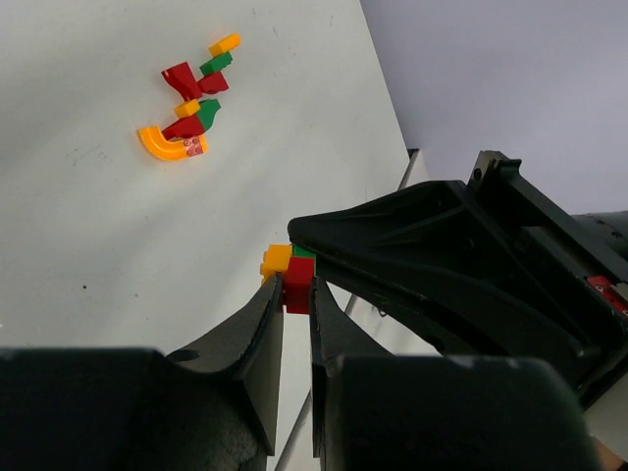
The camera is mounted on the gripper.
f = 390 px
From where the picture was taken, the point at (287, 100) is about 478 mm away.
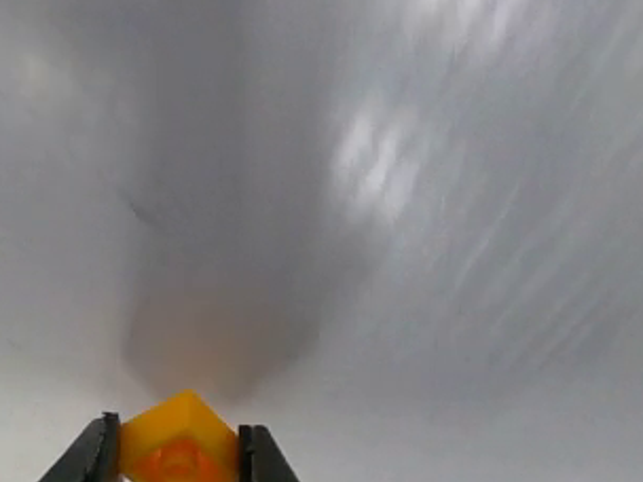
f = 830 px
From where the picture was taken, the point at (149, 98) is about 135 mm away.
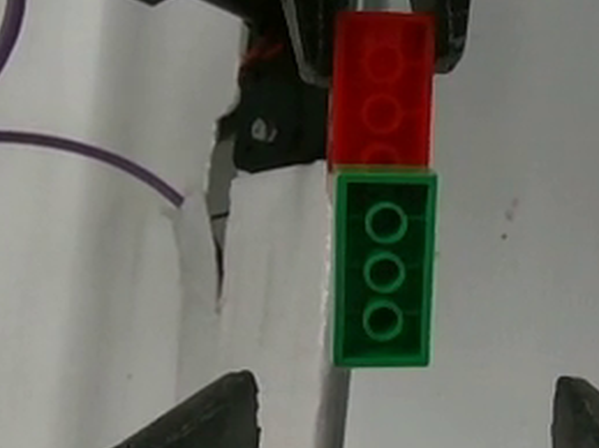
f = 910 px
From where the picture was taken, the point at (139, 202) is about 593 mm away.
